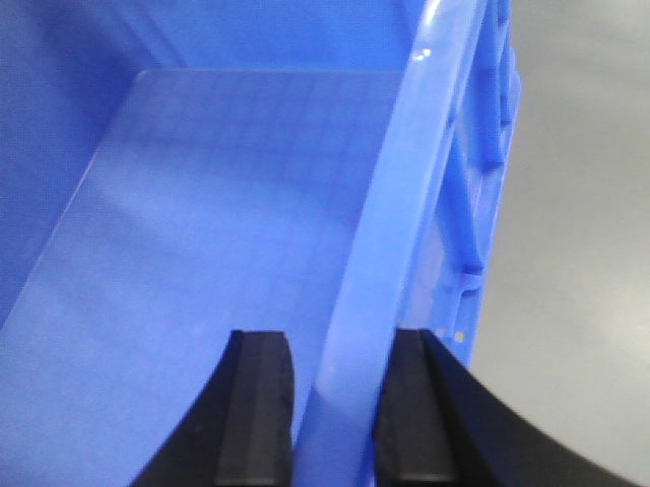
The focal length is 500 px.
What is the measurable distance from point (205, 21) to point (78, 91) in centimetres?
12.6

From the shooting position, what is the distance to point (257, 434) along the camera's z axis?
7.8cm

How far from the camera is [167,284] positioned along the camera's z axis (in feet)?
1.050

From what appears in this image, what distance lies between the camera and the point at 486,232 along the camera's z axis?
1.330ft

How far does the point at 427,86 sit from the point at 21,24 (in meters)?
0.318

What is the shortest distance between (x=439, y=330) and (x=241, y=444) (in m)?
0.231

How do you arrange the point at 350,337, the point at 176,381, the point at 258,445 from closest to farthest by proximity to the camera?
the point at 258,445, the point at 350,337, the point at 176,381

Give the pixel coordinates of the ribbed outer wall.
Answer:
[488,172]

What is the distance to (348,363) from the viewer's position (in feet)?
0.350

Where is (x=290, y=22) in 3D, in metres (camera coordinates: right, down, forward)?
(-0.022, -0.137, 0.334)

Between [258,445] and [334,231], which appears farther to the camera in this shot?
[334,231]

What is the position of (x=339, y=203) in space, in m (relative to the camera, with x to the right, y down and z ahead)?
(0.010, -0.015, 0.309)

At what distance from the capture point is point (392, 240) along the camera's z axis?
4.05 inches

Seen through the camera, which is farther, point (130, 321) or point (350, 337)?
point (130, 321)

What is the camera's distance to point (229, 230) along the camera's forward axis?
12.78 inches

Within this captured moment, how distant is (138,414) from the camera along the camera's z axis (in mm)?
288

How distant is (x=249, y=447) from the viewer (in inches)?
2.93

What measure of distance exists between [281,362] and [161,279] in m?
0.243
